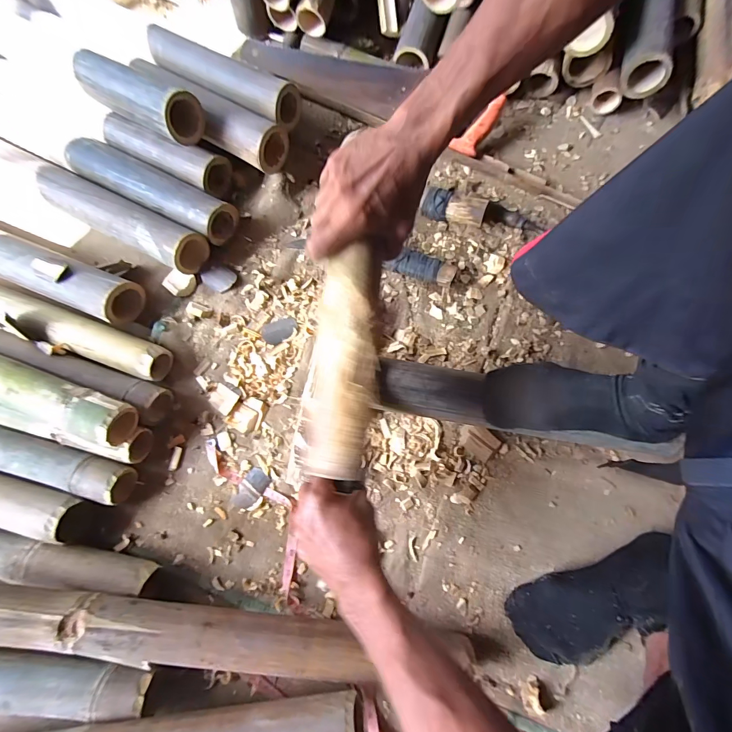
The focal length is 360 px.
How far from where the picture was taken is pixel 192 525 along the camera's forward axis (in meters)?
0.53

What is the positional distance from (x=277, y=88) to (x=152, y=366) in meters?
0.49

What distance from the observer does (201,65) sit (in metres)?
0.65

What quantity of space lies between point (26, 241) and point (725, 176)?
864 millimetres

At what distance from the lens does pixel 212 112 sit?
1.966ft

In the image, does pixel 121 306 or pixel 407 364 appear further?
pixel 121 306

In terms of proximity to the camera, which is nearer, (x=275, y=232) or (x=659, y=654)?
(x=659, y=654)

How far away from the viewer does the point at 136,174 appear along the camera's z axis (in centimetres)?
60.2

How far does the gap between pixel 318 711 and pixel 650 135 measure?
1.02 m

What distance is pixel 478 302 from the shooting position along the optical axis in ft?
2.00

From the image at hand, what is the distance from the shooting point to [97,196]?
0.59 m

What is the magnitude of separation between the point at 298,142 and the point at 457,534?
74.5 cm

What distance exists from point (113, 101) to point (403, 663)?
33.28 inches

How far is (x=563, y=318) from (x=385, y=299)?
34.4 cm

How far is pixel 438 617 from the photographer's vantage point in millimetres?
500

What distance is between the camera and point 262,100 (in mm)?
614

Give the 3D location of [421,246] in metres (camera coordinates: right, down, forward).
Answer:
(0.098, -0.210, 0.638)

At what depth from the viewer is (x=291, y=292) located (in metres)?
0.62

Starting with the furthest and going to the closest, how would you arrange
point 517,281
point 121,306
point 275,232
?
1. point 275,232
2. point 121,306
3. point 517,281

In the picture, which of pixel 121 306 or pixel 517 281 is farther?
pixel 121 306

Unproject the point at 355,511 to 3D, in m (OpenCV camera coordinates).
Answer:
(-0.012, 0.155, 0.388)

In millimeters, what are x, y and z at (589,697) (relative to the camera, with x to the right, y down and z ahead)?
(290, 430, 473)

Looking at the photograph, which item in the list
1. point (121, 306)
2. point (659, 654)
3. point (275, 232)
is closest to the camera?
point (659, 654)
